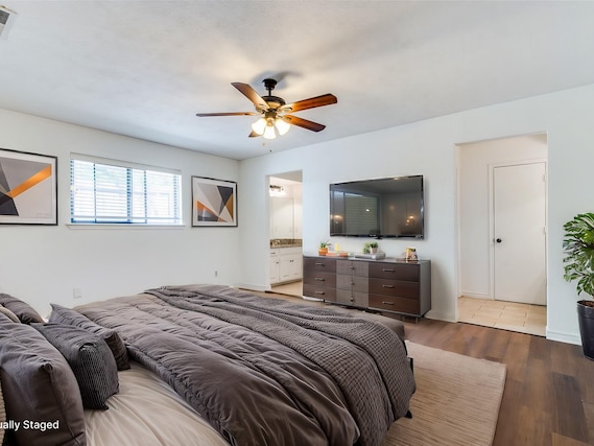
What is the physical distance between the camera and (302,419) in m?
1.10

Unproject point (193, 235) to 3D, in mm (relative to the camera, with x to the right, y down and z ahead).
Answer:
(-1794, 217, 5386)

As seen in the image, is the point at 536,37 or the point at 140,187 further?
the point at 140,187

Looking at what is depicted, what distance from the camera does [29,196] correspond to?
12.0ft

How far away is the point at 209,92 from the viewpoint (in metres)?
3.11

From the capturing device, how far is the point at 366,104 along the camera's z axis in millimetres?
3495

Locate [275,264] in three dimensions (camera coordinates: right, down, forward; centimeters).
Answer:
(-44, 83, 617)

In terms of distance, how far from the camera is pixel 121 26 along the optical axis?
2111 mm

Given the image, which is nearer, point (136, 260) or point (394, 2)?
point (394, 2)

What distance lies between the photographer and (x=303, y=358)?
1410 mm

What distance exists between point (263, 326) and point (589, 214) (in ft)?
10.2

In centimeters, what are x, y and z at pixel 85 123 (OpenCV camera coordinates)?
(-274, -128, 401)

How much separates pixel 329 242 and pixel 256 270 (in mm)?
1693

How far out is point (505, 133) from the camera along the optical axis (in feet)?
11.4

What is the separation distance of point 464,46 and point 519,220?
345 cm

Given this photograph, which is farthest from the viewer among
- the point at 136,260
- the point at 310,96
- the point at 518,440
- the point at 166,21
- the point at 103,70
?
the point at 136,260

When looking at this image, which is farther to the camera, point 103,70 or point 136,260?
point 136,260

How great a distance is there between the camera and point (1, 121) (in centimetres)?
350

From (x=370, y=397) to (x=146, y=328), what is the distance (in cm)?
119

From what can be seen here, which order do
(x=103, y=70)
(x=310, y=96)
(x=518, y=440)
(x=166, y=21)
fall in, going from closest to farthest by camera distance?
(x=518, y=440) → (x=166, y=21) → (x=103, y=70) → (x=310, y=96)

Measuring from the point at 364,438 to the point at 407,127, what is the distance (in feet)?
12.5

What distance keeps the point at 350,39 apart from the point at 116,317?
246 centimetres

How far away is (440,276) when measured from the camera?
13.0 ft
